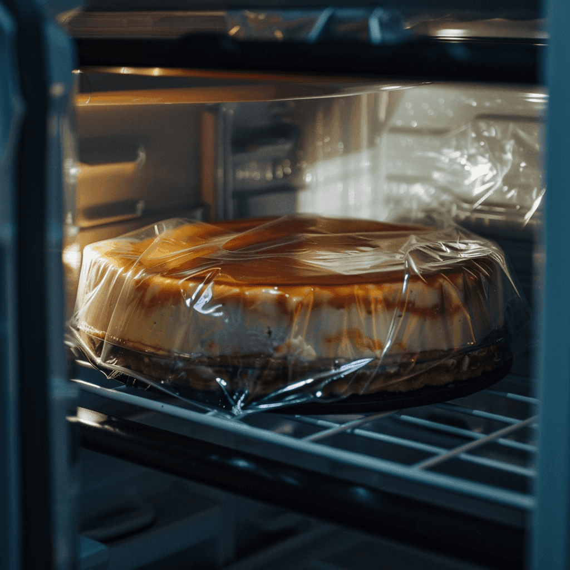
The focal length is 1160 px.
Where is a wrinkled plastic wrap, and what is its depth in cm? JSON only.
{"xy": [295, 307], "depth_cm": 59.1}
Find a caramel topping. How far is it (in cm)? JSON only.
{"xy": [270, 252], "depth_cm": 66.6}
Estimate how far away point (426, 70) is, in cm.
42.5
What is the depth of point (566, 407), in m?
0.424
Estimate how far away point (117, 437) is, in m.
0.588
